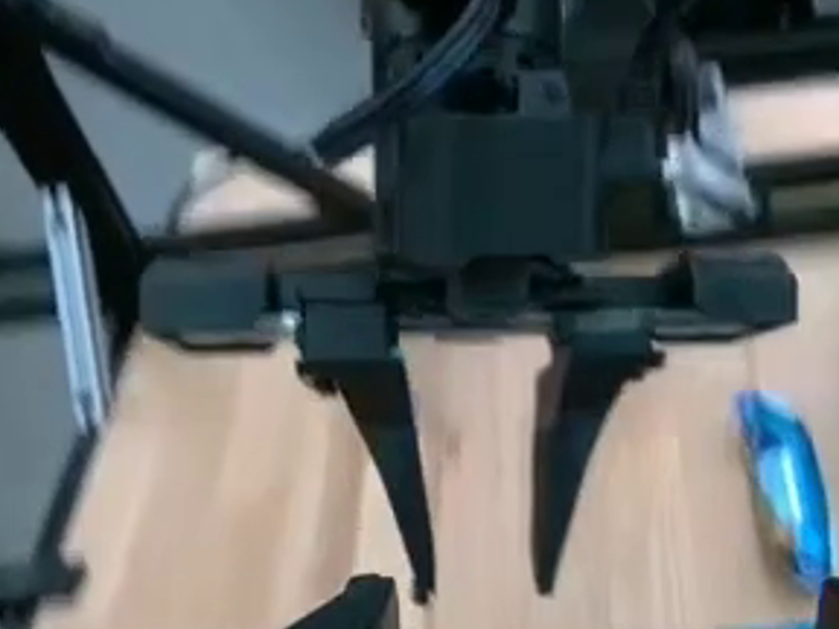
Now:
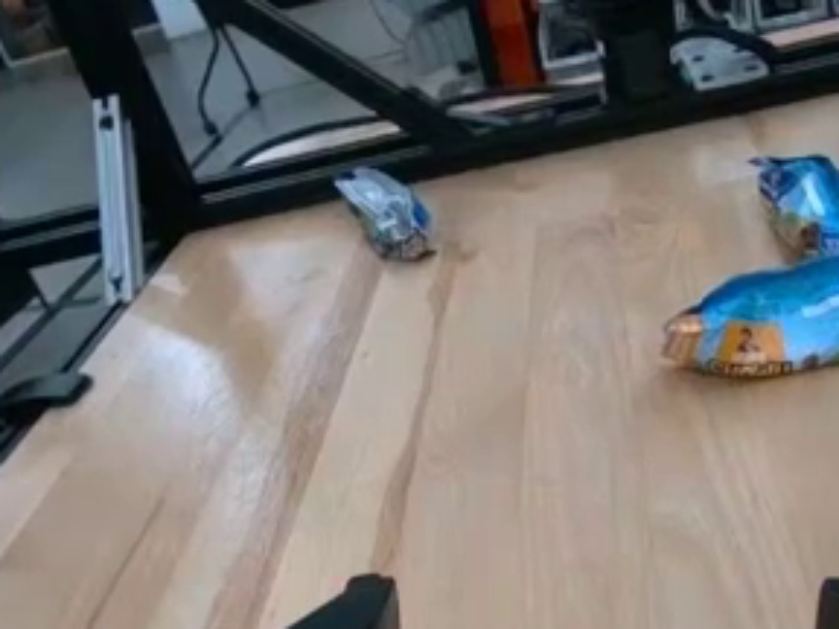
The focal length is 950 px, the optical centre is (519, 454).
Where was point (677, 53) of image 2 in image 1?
[665, 173]
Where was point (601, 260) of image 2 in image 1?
[587, 489]
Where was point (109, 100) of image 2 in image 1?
[58, 189]
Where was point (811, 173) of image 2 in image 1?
[790, 447]
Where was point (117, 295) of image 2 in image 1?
[87, 417]
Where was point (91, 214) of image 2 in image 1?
[35, 270]
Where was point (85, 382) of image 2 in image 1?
[78, 574]
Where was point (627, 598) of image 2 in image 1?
out of view
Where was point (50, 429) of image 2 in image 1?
out of view
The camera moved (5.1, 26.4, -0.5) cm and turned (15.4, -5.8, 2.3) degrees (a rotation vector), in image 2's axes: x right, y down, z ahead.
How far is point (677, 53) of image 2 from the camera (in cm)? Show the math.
Same point in image 1: (665, 173)
Lens distortion: small
Without the rotation = (665, 173) rotated by (-15.4, 5.8, -2.3) degrees = (751, 426)
Shift in y = 426 - 53 = 373 px
Pixels from centre = 426 - 454 = -28 px
Depth = (focal length * move down - pixels from centre * move ahead) / shift = (950 * 26.4 - (-28) * (-0.5)) / 373 = (25080 - 14) / 373 = 25066 / 373 = 67.2 cm
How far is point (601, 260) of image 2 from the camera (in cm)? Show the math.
Same point in image 1: (587, 489)
Lens distortion: small
Without the rotation = (587, 489) rotated by (-15.4, 5.8, -2.3) degrees = (698, 751)
Shift in y = 751 - 260 = 491 px
Pixels from centre = 751 - 454 = 297 px
Depth = (focal length * move down - pixels from centre * move ahead) / shift = (950 * 26.4 - 297 * (-0.5)) / 491 = (25080 - (-148.5)) / 491 = 25228.5 / 491 = 51.4 cm
